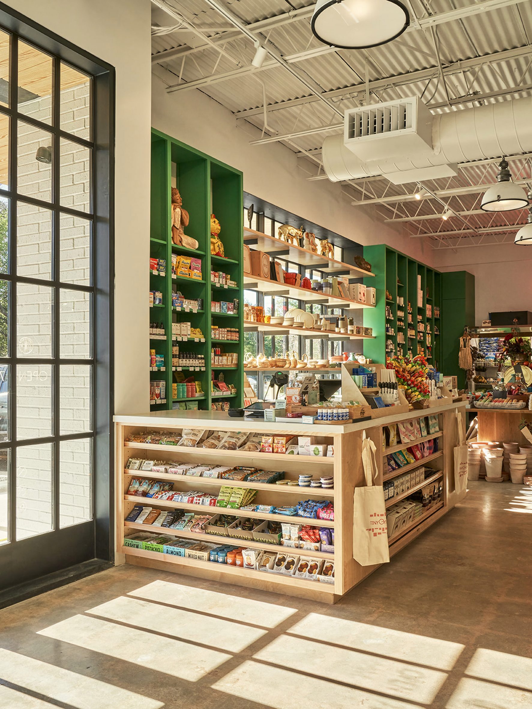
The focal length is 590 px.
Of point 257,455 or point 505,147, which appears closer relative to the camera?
point 257,455

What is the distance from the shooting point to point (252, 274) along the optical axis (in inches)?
290

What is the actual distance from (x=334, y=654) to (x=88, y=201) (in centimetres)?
364

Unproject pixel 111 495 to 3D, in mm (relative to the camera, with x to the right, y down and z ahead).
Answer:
(-1213, 1108, 4664)

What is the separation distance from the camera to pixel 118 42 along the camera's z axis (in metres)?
4.83

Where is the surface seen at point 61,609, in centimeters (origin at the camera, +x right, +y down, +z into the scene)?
(-129, 161, 375)

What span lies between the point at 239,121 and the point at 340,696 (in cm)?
703

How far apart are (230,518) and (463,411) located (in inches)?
149

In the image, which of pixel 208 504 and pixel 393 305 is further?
pixel 393 305

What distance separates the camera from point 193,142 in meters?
7.07

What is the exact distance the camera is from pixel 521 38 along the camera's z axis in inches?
244

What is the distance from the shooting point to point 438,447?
20.6 ft

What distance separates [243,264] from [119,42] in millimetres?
2826

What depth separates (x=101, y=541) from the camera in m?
4.66

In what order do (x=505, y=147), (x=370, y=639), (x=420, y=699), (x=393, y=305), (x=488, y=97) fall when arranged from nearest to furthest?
(x=420, y=699)
(x=370, y=639)
(x=505, y=147)
(x=488, y=97)
(x=393, y=305)

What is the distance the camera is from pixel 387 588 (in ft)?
13.6

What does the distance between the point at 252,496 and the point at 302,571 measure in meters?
0.68

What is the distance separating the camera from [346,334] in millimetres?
9961

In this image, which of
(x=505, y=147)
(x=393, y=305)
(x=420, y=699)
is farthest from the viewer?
(x=393, y=305)

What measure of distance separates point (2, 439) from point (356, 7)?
338cm

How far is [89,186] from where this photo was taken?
15.4 ft

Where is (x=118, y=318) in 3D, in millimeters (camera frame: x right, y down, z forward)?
(-1181, -290, 4766)

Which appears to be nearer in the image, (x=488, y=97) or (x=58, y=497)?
(x=58, y=497)
